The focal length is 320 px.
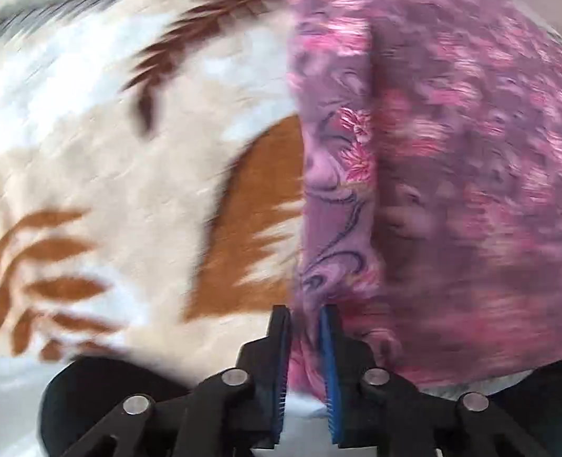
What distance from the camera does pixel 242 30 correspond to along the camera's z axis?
18.5 cm

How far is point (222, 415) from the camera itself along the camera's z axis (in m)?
0.07

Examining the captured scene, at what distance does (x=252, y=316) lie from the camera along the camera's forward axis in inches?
6.28

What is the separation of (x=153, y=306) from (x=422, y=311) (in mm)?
139

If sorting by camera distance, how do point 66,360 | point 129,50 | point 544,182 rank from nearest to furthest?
point 66,360
point 129,50
point 544,182

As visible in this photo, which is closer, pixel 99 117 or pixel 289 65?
pixel 99 117

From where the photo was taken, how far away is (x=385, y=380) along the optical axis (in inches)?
2.92

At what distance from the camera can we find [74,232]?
14.1cm

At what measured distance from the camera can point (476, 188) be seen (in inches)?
7.12

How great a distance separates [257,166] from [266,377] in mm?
115

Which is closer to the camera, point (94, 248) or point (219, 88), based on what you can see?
point (94, 248)

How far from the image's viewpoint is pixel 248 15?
19.0cm

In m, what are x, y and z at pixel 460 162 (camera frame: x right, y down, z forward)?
(0.116, -0.043, 0.183)

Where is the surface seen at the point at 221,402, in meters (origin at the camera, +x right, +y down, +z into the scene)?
(-0.015, 0.041, 0.068)

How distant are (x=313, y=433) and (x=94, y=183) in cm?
16.9

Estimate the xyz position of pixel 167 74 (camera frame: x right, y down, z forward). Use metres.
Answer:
(-0.068, -0.089, 0.165)

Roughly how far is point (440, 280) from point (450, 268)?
0.01 meters

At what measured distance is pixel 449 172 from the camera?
0.591ft

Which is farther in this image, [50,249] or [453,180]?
[453,180]

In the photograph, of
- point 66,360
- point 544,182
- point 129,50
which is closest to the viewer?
point 66,360

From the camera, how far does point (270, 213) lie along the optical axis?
0.545 feet

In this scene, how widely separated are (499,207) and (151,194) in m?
0.21

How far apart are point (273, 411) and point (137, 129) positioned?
15.0cm
